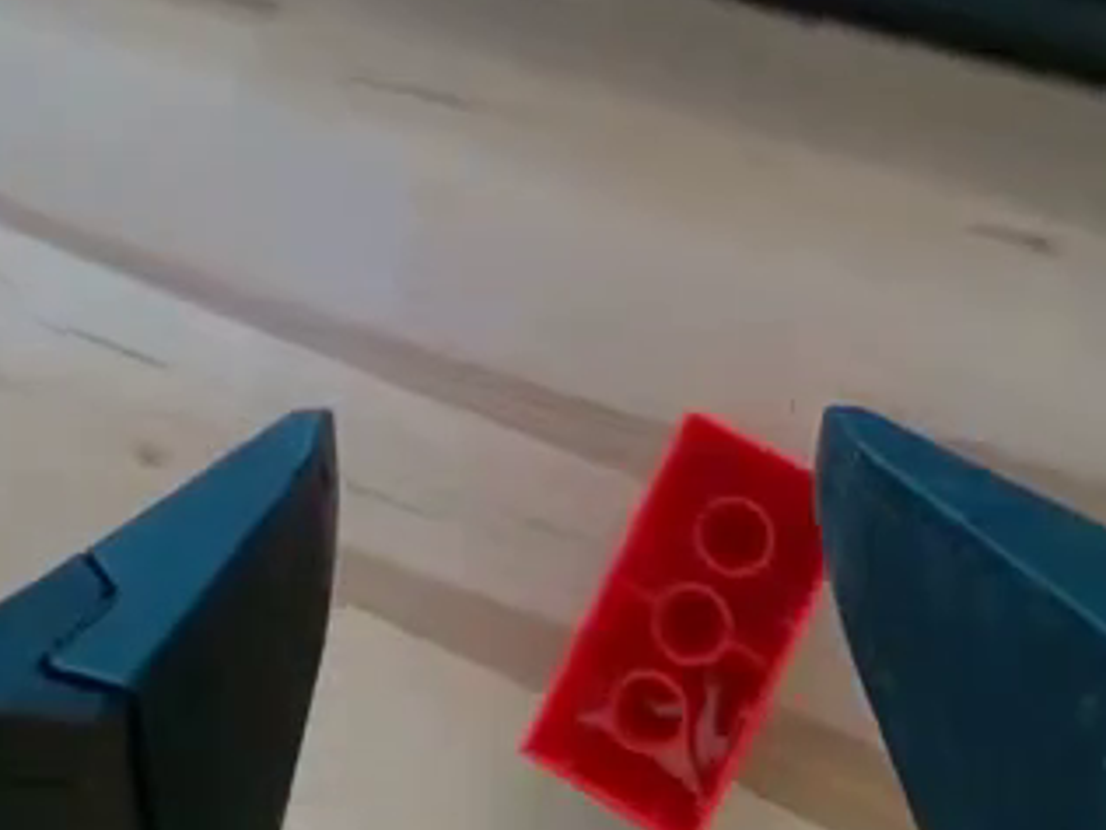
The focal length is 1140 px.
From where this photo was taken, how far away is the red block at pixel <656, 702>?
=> 18.8 centimeters
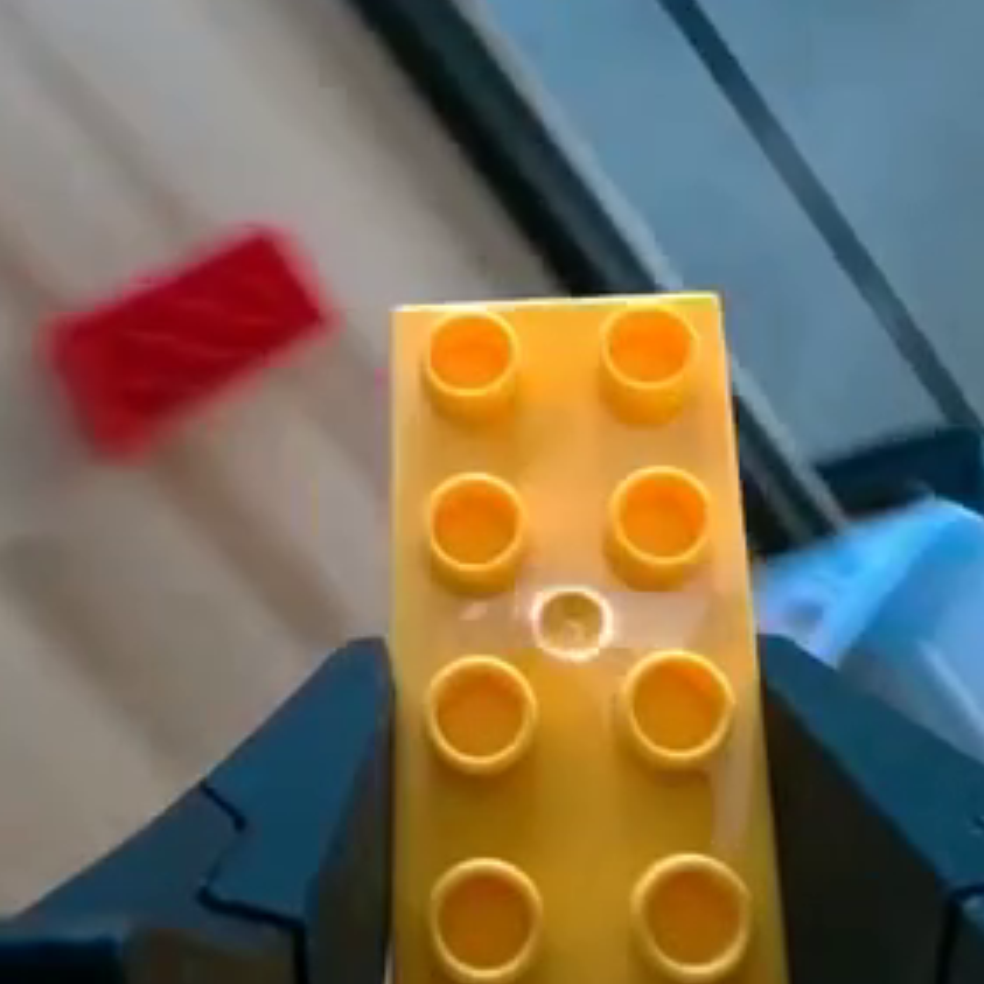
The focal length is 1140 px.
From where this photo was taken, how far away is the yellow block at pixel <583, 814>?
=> 9.2 centimeters
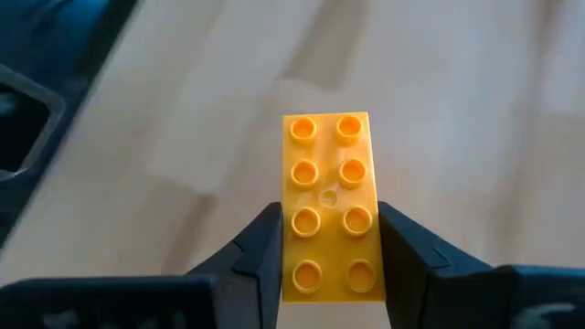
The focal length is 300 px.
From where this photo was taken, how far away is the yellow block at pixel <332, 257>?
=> 8.8 centimeters
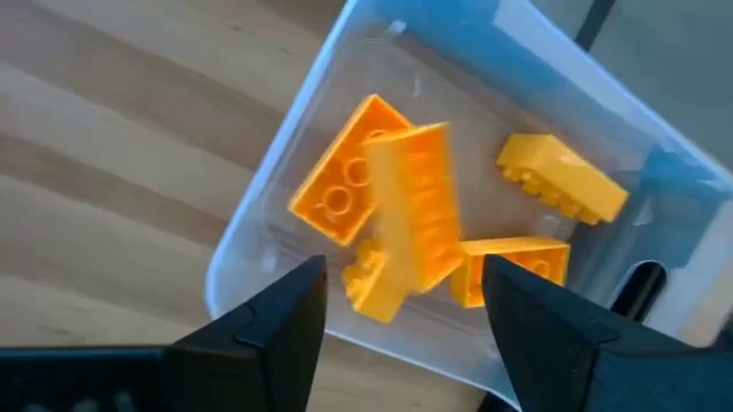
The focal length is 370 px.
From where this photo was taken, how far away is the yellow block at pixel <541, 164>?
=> 19.0 centimeters
